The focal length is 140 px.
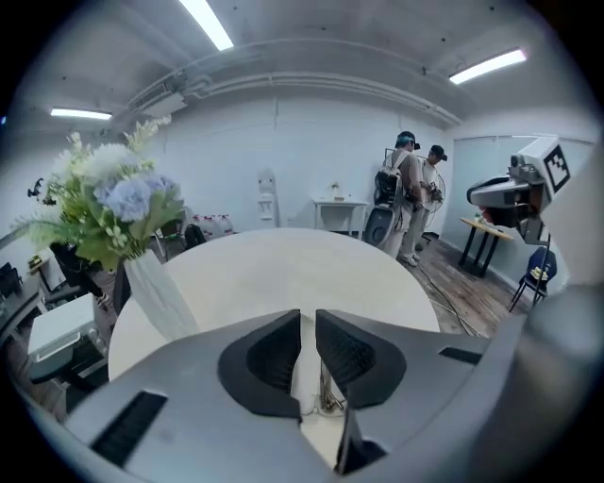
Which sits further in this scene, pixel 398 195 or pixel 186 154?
pixel 186 154

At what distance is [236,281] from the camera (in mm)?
410

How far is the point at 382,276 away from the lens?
1.357 feet

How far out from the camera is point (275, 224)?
2.540m

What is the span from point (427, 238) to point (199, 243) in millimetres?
4330

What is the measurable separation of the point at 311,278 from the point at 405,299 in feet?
0.891

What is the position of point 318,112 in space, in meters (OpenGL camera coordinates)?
(0.251, 2.242, -1.980)

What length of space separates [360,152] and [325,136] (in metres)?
0.695

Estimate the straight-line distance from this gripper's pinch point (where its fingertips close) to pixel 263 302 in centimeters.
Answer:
27.4

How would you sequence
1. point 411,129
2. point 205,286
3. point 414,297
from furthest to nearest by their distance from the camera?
point 411,129, point 205,286, point 414,297

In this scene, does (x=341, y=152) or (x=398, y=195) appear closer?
(x=398, y=195)

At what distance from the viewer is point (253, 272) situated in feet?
1.502

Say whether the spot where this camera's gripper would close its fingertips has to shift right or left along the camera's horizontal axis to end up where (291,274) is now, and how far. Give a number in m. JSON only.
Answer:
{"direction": "left", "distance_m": 0.050}

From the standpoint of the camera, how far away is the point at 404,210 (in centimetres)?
129.8

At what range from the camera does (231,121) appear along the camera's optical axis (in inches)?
76.87

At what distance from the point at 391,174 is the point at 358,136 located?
1.547m

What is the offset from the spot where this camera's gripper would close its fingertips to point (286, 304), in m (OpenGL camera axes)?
(-0.052, -0.104, -0.224)

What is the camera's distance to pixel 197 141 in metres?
2.017

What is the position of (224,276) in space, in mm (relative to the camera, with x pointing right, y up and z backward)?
(-265, -120, -428)

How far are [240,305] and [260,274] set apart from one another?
0.138 meters

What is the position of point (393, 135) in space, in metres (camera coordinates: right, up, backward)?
(1.720, 2.047, -2.111)

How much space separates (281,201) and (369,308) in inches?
97.65

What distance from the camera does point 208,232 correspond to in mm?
2405

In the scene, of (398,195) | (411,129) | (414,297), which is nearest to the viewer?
(414,297)

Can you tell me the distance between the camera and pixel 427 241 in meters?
2.423

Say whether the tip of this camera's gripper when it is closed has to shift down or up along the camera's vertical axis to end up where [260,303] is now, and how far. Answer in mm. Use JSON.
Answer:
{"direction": "down", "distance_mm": 104}

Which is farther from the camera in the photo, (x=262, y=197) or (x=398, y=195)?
(x=262, y=197)
